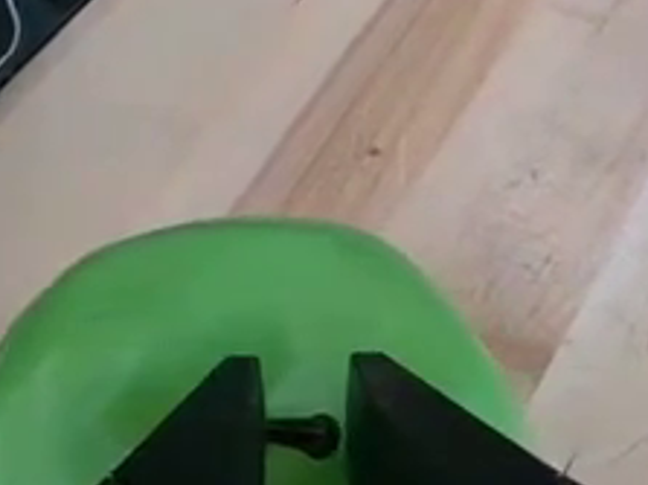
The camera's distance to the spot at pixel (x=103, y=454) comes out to 11.2 cm.
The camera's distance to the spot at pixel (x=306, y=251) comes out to 12.7 cm.
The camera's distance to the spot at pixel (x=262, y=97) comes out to 22.7 cm.
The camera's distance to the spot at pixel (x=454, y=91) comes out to 23.3 cm.
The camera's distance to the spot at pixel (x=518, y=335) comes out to 20.0 cm.
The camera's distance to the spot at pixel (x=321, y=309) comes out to 12.2 cm.
